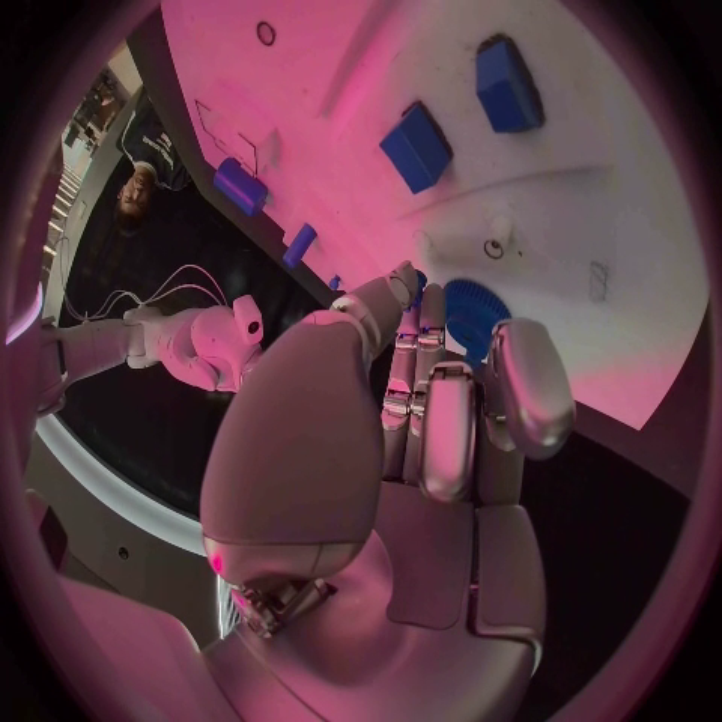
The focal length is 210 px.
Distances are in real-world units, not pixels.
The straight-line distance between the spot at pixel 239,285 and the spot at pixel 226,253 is 14.3cm.
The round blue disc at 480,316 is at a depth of 12.5cm.
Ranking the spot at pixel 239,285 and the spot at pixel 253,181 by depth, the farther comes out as the spot at pixel 239,285.
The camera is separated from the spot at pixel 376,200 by 11.4cm.
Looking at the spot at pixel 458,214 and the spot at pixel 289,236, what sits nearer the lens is the spot at pixel 458,214.
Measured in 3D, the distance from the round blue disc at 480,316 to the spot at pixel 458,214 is 6.1cm.
